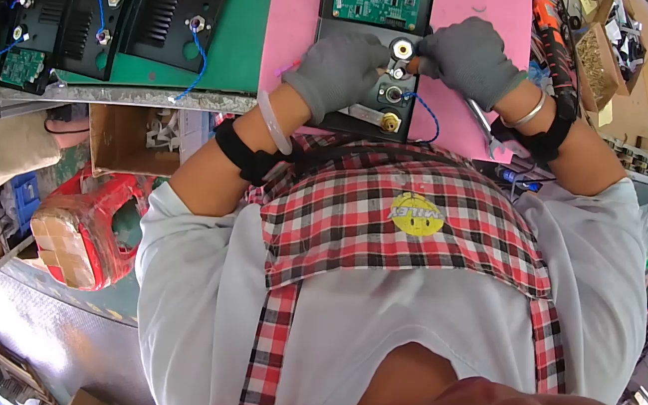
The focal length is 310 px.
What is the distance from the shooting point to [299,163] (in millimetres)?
355

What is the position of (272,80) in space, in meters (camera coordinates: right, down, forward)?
(-0.060, -0.143, 0.337)

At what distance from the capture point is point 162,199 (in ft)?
0.903

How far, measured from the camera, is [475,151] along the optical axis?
0.401 meters

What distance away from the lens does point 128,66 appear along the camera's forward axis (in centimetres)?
31.5

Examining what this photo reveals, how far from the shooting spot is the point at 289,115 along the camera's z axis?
277mm

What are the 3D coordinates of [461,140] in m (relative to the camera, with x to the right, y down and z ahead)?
(0.190, -0.081, 0.385)

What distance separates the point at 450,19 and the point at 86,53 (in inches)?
19.88

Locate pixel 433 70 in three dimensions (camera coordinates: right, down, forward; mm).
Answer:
(115, -133, 282)

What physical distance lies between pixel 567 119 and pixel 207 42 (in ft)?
1.307

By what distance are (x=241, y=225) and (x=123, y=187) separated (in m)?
0.843

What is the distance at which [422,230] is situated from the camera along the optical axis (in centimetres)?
18.7

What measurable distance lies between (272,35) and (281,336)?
0.313 metres

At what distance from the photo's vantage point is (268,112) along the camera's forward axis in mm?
275

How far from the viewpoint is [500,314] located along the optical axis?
171mm

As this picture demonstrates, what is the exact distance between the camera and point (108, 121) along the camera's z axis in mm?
666
